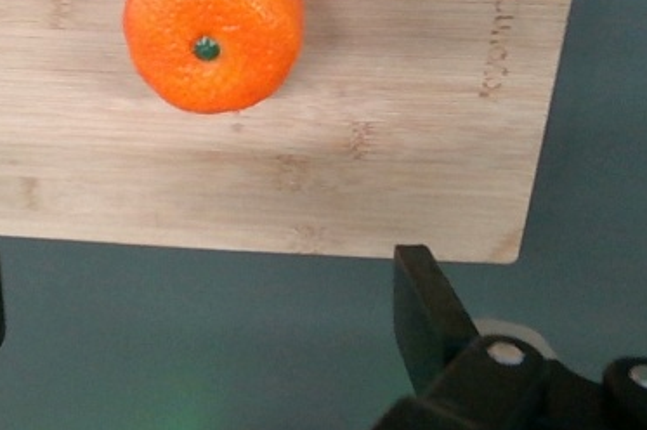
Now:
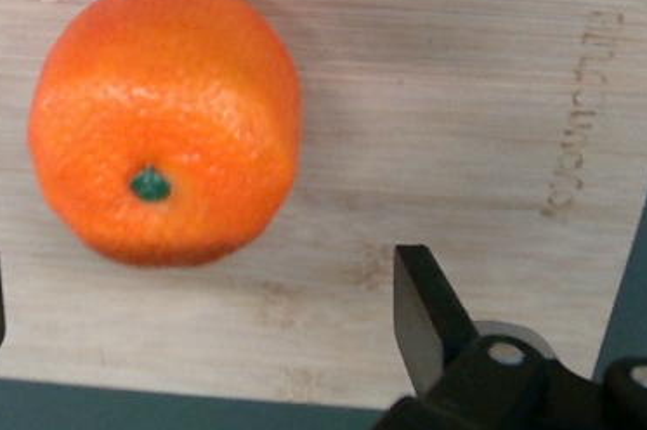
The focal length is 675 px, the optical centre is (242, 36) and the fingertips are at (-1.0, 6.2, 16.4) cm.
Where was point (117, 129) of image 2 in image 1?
[185, 10]
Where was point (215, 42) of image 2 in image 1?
out of view
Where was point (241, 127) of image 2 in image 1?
[265, 8]
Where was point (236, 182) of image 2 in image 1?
[262, 45]
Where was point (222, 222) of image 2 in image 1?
[253, 72]
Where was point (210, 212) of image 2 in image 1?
[245, 65]
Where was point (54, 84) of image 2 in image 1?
out of view
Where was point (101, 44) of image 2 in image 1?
out of view
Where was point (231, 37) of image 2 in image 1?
out of view
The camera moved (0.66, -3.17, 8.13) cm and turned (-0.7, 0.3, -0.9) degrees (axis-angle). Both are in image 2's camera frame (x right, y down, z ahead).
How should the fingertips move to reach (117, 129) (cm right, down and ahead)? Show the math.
In image 1: (185, 10)
Lens distortion: small
Corrected for the turn = (185, 10) rotated by (0.7, -0.3, 0.9) degrees = (182, 1)
Shift in y = 1 − 129 = -128 px
Pixels from centre = 1 − 36 = -35 px
Depth = (focal length × move down − pixels from centre × move ahead) ÷ shift = (675 × (-3.17) − (-35) × 8.13) ÷ (-128) = (-2139.75 − (-284.55)) ÷ (-128) = -1855.2 ÷ (-128) = 14.5 cm
Right of the camera = (x − centre x) × depth ÷ focal length = (117 − 242) × 14.5 ÷ 675 = -2.7 cm
Down from the camera = (y − centre y) × depth ÷ focal length = (129 − 36) × 14.5 ÷ 675 = 2.0 cm
Offset = (right, down, depth) − fingertips = (-2.7, 2.0, 14.5) − (-1.0, 6.2, 16.4) = (-1.7, -4.2, -1.9) cm
If I closed now, would that point be between the fingertips? no
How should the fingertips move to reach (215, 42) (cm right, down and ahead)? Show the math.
In image 1: out of view, so can't triangulate
Depth ≈ 15.3 cm
Right of the camera = (x − centre x) × depth ÷ focal length = (215 − 242) × 15.3 ÷ 675 = -0.6 cm
Down from the camera = (y − centre y) × depth ÷ focal length = (42 − 36) × 15.3 ÷ 675 = 0.1 cm
Offset = (right, down, depth) − fingertips = (-0.6, 0.1, 15.3) − (-1.0, 6.2, 16.4) = (0.4, -6.1, -1.1) cm
If I closed now, would that point be between the fingertips? no
